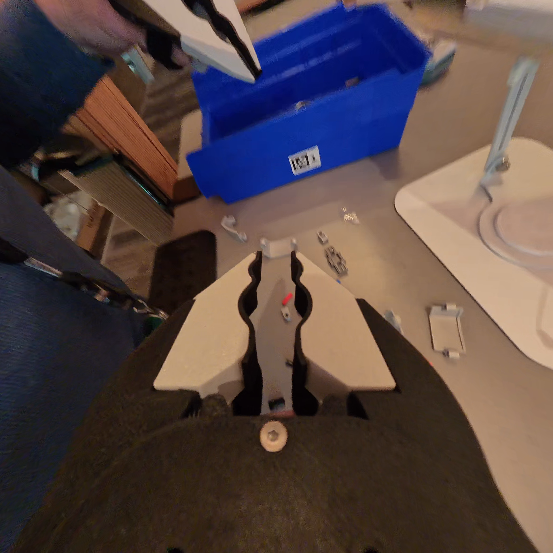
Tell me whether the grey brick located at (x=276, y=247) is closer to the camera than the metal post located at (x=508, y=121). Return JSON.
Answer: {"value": false}
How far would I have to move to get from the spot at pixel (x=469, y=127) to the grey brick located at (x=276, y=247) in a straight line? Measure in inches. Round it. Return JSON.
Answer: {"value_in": 12}
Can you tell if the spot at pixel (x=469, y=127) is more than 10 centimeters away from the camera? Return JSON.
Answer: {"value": true}
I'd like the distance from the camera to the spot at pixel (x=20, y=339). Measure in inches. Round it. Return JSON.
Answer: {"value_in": 6}
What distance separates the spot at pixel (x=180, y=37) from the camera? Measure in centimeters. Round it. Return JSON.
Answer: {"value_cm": 19}
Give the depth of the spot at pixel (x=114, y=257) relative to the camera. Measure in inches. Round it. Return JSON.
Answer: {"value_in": 67}
